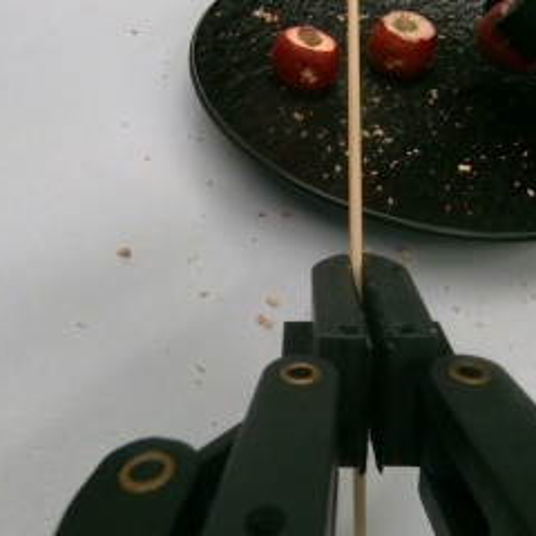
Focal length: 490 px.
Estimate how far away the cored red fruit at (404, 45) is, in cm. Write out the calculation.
Real size ~ 3.0 cm
Endpoints: (372, 34), (434, 55)
Size in pixels = sqrt((434 - 372)**2 + (55 - 34)**2) = 65 px
Distance from the camera = focal length * real size / size in pixels = 490 * 3.0 / 65 = 22.6 cm
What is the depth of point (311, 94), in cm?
21.1
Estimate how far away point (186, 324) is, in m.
0.151
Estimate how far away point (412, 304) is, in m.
0.085
